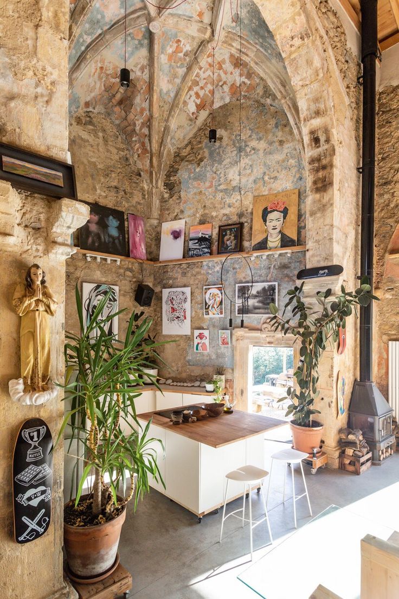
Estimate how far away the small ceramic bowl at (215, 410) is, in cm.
413.3
